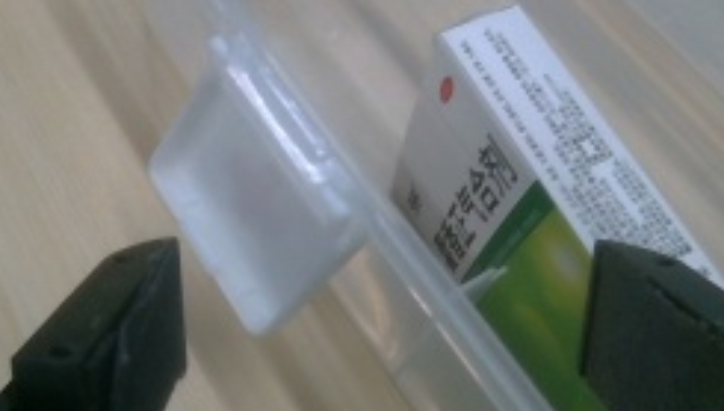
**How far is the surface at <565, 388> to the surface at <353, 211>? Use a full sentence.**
The distance of the surface at <565, 388> from the surface at <353, 211> is about 0.095 metres.

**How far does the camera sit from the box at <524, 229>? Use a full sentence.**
As far as I can tell, the box at <524, 229> is 0.183 metres from the camera.

